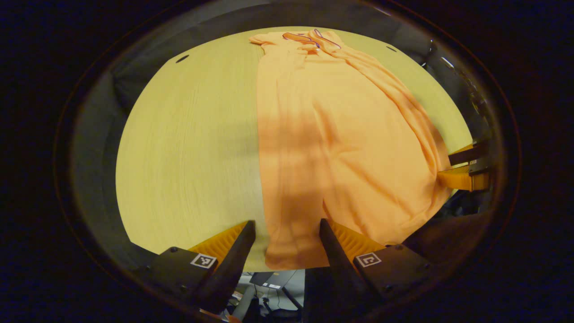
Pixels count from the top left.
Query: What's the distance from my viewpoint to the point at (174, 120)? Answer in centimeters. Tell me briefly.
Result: Depth: 17.5 centimeters.
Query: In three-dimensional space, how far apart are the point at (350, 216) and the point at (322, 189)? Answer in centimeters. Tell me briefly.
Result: 5.0 centimeters
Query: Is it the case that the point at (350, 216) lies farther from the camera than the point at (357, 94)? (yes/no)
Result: no
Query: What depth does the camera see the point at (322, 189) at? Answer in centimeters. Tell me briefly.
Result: Roughly 15.0 centimeters.
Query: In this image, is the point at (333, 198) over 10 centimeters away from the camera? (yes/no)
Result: yes
